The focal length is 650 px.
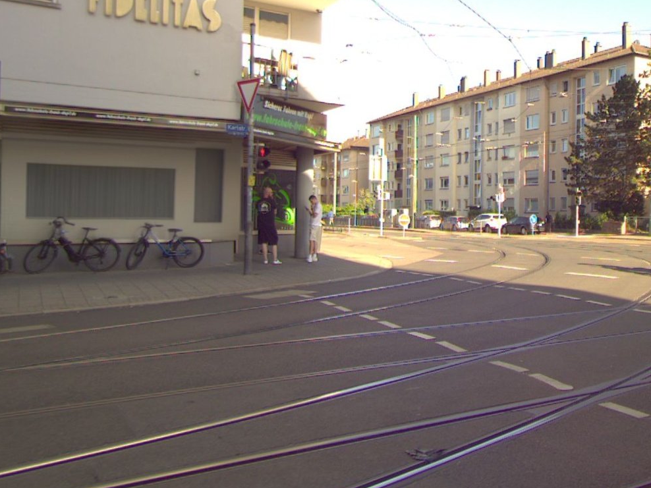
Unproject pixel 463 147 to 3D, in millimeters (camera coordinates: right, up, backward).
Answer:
(16650, 11108, -76351)

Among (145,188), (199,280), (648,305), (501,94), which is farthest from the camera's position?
(501,94)

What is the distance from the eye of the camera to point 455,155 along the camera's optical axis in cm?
7767

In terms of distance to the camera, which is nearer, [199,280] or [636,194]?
[199,280]

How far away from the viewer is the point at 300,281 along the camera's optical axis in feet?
40.0

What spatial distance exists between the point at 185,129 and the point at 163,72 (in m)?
2.01

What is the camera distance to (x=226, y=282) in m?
12.3

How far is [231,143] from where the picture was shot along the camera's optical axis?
1706cm

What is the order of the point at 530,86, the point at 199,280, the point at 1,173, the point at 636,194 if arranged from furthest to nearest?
the point at 530,86, the point at 636,194, the point at 1,173, the point at 199,280

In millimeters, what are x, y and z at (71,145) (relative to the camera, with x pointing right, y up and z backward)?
(-5410, 2088, -15079)

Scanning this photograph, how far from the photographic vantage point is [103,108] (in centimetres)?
1367

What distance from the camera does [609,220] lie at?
47.2 m

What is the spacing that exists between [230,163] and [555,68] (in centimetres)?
5188

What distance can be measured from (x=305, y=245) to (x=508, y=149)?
53004 mm

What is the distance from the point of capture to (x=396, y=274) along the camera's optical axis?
1321 cm

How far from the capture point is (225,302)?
379 inches

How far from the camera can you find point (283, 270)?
1408 cm

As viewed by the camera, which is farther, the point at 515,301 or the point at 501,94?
the point at 501,94

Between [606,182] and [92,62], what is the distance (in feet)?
138

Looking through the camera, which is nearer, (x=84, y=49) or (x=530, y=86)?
(x=84, y=49)

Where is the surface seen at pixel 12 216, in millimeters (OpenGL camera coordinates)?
(-6371, 594, -14749)

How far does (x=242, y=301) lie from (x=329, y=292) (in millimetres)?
1551

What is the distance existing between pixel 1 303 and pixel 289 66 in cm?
1029
